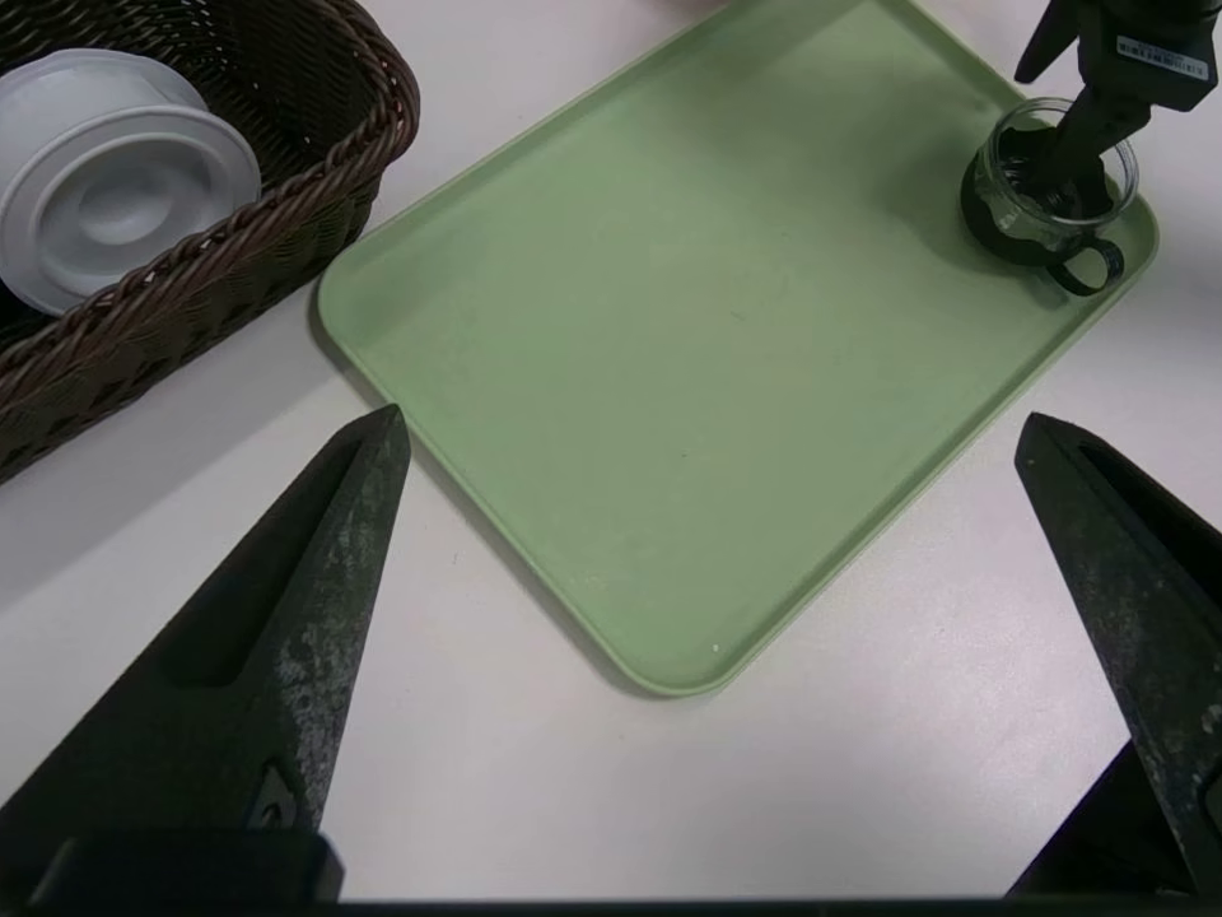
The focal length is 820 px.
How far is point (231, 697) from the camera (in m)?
0.073
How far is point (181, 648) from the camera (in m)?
0.077
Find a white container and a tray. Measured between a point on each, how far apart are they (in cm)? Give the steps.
White container: pixel (92, 167), depth ≈ 29.6 cm
Tray: pixel (691, 329), depth ≈ 40.7 cm
Difference across the image ≈ 22.8 cm
Depth difference = 40.7 − 29.6 = 11.1 cm
Total distance = √(difference across the image² + depth difference²) = √(22.8² + 11.1²) = 25.4 cm
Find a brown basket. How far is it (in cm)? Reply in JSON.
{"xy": [295, 68], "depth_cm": 36.7}
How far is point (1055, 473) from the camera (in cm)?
11.3
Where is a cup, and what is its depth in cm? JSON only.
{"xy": [1036, 224], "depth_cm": 39.5}
